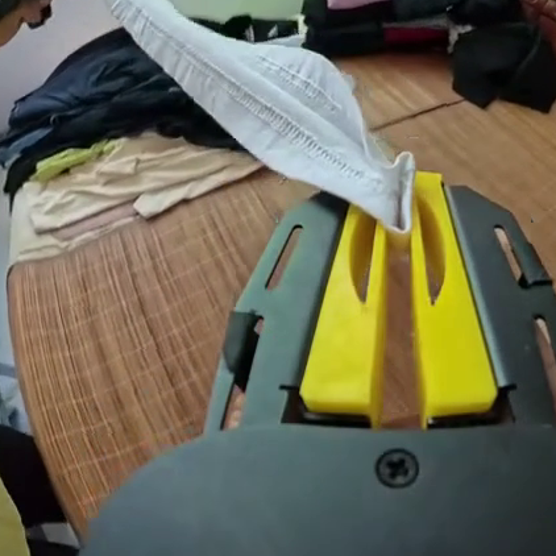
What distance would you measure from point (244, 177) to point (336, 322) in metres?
0.907

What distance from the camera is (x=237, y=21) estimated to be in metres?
1.076

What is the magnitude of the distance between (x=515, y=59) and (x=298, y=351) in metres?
1.394

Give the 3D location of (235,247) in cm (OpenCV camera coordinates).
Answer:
(-9.7, -6.6, 83.8)

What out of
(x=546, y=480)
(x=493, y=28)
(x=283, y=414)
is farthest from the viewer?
(x=493, y=28)

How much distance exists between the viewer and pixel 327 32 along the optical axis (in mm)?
1144

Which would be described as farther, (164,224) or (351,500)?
(164,224)

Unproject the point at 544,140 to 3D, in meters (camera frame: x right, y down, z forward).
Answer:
(0.855, -0.428, 0.905)

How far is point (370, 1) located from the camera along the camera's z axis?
1.039 metres

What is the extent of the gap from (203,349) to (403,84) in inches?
41.13

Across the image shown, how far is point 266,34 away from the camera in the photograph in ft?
3.945

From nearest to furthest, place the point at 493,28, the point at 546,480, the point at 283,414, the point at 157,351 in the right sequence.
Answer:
the point at 546,480
the point at 283,414
the point at 157,351
the point at 493,28

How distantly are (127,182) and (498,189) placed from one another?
39.33 inches

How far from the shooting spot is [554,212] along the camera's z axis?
76.8 cm

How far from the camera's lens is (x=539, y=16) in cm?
101.5

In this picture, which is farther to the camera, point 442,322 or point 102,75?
point 102,75

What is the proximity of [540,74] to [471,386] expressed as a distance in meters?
1.439

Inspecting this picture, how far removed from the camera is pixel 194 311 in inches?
30.49

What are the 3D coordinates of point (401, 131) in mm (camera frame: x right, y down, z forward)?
(352, -432, 976)

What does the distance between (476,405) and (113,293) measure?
0.856 m

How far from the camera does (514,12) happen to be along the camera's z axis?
0.921 meters

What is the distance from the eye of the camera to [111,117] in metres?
0.982

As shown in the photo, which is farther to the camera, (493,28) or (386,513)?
(493,28)
